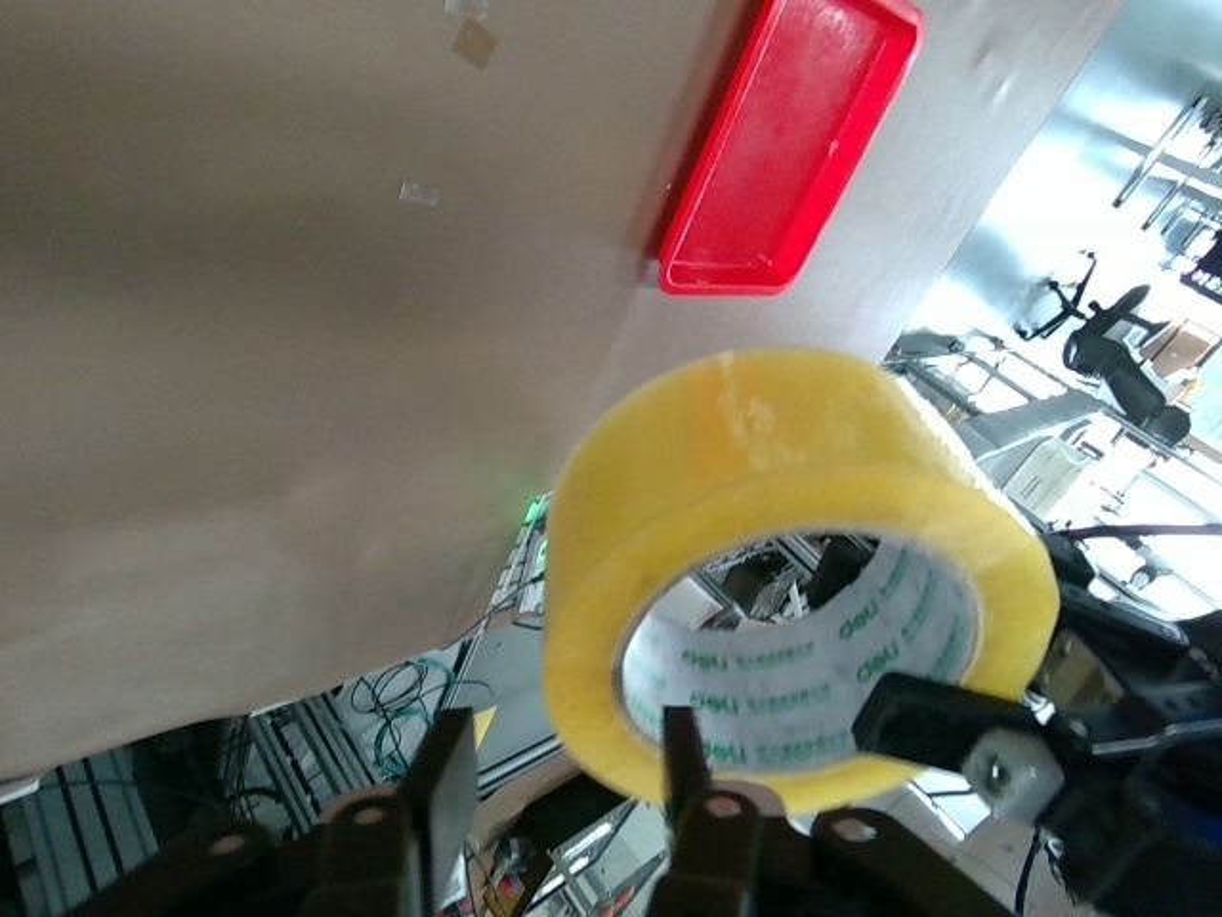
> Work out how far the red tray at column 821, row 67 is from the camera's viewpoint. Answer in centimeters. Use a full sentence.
In camera coordinates, the red tray at column 821, row 67 has a depth of 79.1 cm.
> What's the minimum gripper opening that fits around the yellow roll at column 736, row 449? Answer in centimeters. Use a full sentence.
The yellow roll at column 736, row 449 measures 13.7 cm across.
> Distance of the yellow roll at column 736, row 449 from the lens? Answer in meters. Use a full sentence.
From the lens, the yellow roll at column 736, row 449 is about 0.183 m away.
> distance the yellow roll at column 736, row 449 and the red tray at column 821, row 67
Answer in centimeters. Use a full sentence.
The real-world distance between the yellow roll at column 736, row 449 and the red tray at column 821, row 67 is approximately 76.6 cm.
